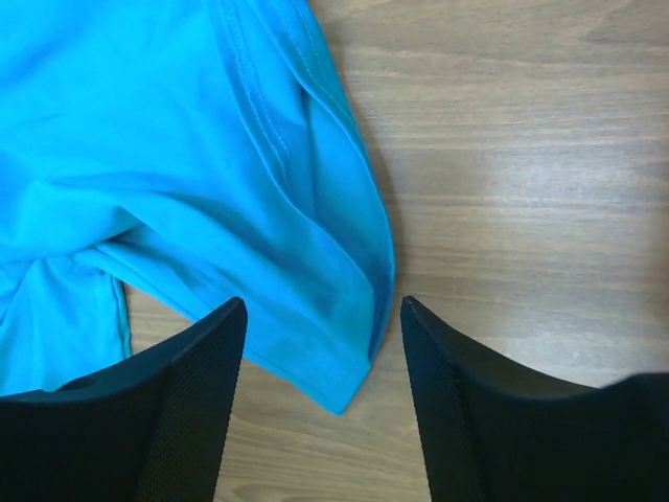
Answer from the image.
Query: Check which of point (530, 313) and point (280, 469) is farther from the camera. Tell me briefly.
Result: I'd go with point (280, 469).
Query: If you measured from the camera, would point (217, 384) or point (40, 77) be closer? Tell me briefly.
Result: Point (217, 384) sits closer.
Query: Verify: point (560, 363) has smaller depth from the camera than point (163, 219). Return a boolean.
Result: true
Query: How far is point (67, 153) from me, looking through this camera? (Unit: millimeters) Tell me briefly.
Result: It's about 265mm away.
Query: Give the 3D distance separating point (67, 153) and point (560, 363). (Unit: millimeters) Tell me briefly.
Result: Just about 318mm.
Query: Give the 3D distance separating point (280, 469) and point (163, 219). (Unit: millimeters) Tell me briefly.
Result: It's about 170mm.
